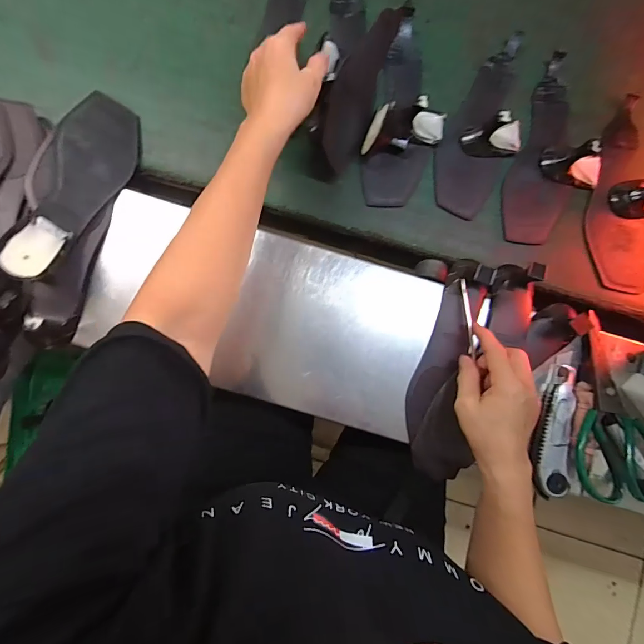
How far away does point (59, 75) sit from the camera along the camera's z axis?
1.576 ft

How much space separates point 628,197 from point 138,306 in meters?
0.583

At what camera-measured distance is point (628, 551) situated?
1.252 meters

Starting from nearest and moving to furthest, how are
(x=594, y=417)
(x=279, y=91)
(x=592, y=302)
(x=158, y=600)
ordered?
(x=158, y=600)
(x=279, y=91)
(x=594, y=417)
(x=592, y=302)

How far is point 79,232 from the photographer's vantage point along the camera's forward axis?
0.424m

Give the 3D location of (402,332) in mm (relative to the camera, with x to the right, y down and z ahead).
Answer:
(98, 13, 448)

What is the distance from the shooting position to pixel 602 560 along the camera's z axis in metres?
1.236

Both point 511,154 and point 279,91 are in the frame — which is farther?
point 511,154

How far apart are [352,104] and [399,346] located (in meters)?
0.305

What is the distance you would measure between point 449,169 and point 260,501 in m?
0.454

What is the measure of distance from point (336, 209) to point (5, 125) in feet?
1.328

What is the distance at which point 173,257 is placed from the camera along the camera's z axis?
0.310 metres

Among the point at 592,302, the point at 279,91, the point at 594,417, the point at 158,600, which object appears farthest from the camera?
the point at 592,302

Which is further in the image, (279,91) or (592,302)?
(592,302)

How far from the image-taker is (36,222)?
0.398 m

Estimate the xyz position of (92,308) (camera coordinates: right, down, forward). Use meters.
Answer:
(-0.281, -0.017, 0.452)

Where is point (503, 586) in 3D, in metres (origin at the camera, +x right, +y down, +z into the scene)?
(0.179, 0.261, 0.363)

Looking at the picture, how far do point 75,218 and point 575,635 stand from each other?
1830mm

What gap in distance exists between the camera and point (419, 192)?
0.489 metres

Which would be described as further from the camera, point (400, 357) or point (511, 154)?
point (511, 154)

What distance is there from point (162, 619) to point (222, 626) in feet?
0.110

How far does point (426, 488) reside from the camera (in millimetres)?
439

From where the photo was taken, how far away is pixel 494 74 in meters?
0.502
